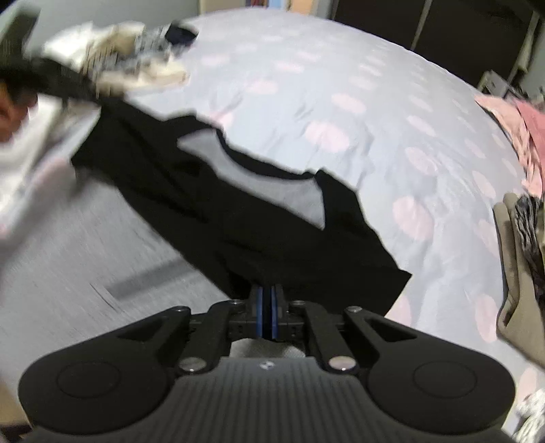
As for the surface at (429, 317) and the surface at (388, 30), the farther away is the surface at (388, 30).
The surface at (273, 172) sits 0.297 m from the camera.
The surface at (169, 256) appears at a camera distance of 0.236 m.
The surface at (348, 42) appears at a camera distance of 0.766 m.
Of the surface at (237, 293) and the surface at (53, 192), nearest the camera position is the surface at (237, 293).
